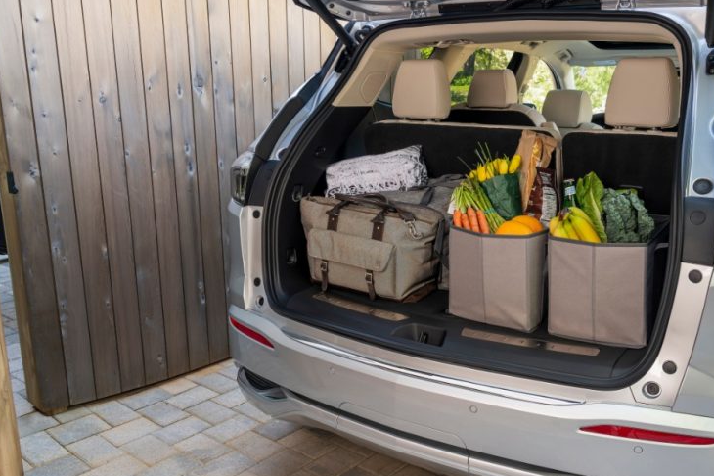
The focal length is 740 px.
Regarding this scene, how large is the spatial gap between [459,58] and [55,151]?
207 centimetres

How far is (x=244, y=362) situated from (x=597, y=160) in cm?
145

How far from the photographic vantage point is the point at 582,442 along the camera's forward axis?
5.92 feet

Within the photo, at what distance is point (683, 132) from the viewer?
186 cm

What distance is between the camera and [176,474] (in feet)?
9.21

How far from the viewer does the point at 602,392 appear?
5.97 ft

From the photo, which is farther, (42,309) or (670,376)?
(42,309)

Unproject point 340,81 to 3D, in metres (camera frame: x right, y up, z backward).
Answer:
(-0.06, 0.57, -2.69)

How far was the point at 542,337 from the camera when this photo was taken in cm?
219

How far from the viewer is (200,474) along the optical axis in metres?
2.80

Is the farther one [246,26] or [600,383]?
[246,26]

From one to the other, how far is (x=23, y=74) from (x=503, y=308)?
83.2 inches

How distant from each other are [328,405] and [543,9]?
53.8 inches

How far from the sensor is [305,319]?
238 cm

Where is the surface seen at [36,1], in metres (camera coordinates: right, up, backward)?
(-1.27, 0.94, -2.97)

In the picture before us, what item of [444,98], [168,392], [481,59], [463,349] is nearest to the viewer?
[463,349]

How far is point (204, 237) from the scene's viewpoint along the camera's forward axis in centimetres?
374

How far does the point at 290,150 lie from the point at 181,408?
1.45 m

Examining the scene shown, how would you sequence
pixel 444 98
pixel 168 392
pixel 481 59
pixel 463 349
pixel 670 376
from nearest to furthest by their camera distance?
1. pixel 670 376
2. pixel 463 349
3. pixel 444 98
4. pixel 168 392
5. pixel 481 59

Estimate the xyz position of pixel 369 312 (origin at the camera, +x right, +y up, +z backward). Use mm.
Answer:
(41, -247, -2435)

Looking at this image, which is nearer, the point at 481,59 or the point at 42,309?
the point at 42,309

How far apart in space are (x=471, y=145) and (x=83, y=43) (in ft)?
5.53

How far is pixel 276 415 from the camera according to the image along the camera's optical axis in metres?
2.50
